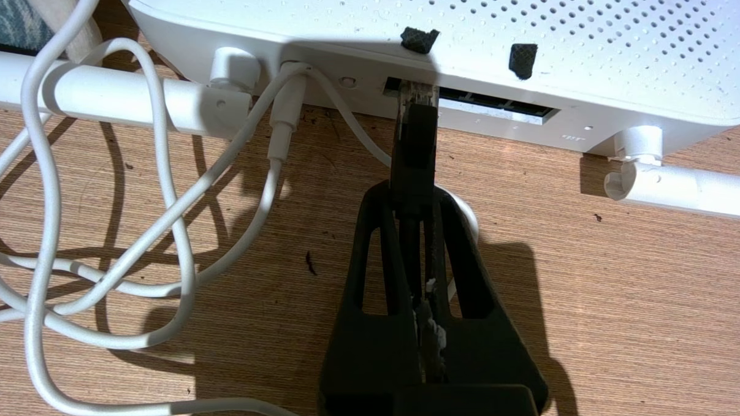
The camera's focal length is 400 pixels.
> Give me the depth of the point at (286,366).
roughly 123 mm
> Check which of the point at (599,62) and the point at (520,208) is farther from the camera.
the point at (520,208)
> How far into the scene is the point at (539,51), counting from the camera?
roughly 119 mm
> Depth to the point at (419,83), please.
roughly 123 mm
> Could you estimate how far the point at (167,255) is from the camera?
roughly 127 mm
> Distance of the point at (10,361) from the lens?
roughly 114 mm
